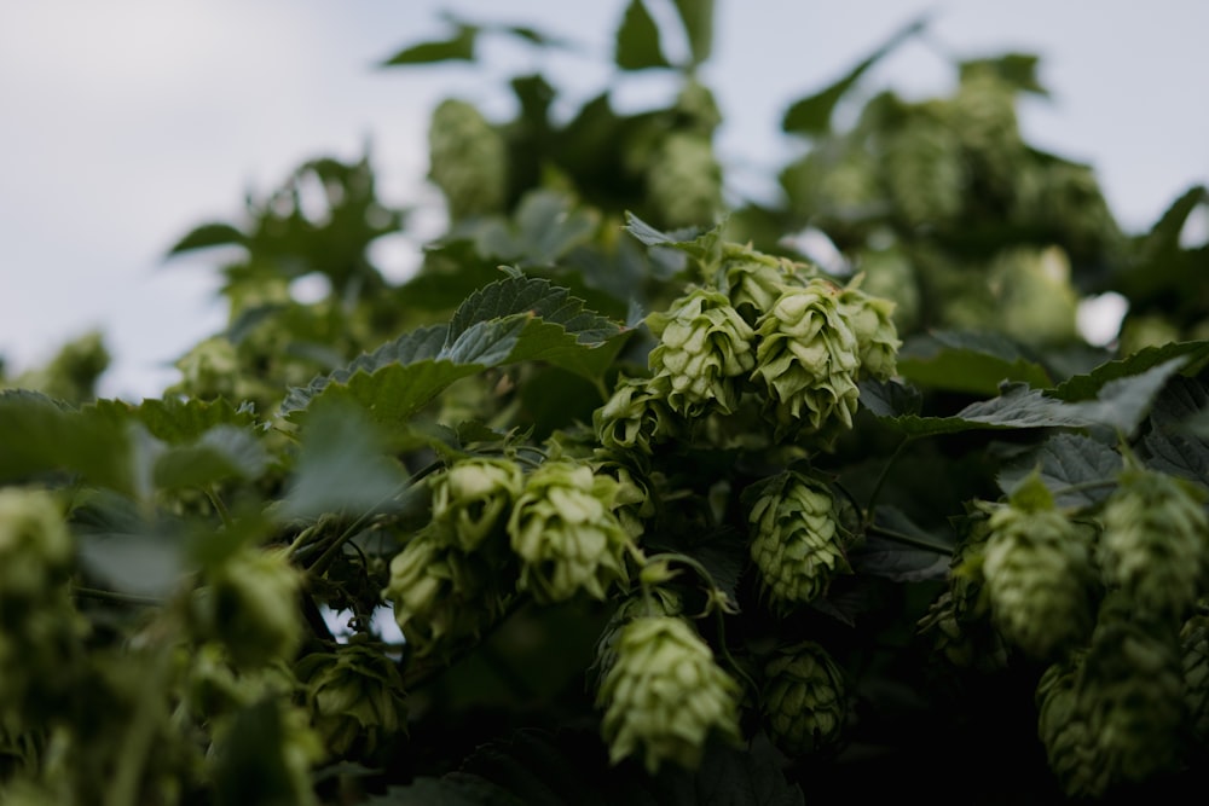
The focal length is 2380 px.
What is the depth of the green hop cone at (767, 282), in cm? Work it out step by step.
Endpoints: (720, 274), (818, 274)
Real span ≈ 3.0 cm
Span in the image = 818 − 720 = 98 px
Distance = focal length × real span / span in the image = 2380 × 3.0 / 98 = 72.9 cm
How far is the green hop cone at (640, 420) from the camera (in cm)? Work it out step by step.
Endpoints: (592, 417), (676, 417)
Real span ≈ 2.5 cm
Span in the image = 676 − 592 = 84 px
Distance = focal length × real span / span in the image = 2380 × 2.5 / 84 = 70.8 cm
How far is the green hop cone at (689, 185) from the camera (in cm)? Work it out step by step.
Endpoints: (682, 131), (682, 227)
Real span ≈ 4.3 cm
Span in the image = 227 − 131 = 96 px
Distance = focal length × real span / span in the image = 2380 × 4.3 / 96 = 106.6 cm
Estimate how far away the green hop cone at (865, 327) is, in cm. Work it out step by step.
Endpoints: (858, 274), (890, 379)
Real span ≈ 3.4 cm
Span in the image = √((890 − 858)² + (379 − 274)²) = 110 px
Distance = focal length × real span / span in the image = 2380 × 3.4 / 110 = 73.6 cm
